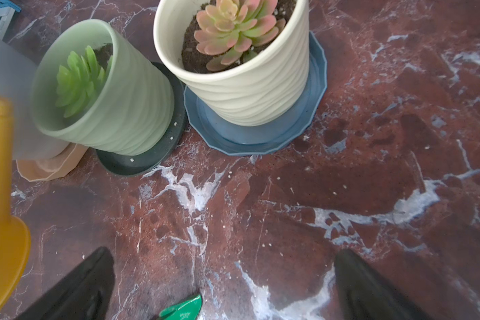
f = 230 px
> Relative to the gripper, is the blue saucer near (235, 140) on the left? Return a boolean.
False
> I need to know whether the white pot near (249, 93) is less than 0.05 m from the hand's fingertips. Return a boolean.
False
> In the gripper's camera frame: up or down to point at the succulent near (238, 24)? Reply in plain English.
Up, toward the succulent near (238, 24).
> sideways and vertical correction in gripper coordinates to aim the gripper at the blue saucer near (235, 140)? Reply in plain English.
Move the gripper 0.011 m right and 0.021 m down.
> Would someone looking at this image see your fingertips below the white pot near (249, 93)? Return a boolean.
True.
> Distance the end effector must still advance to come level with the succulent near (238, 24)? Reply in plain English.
0.105 m or so.
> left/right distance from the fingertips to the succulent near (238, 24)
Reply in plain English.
My estimate is 0.009 m right.
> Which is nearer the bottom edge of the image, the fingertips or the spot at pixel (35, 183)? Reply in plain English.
The fingertips are closer to the bottom edge than the spot at pixel (35, 183).
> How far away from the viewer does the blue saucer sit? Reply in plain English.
It's roughly 0.221 m from the lens.
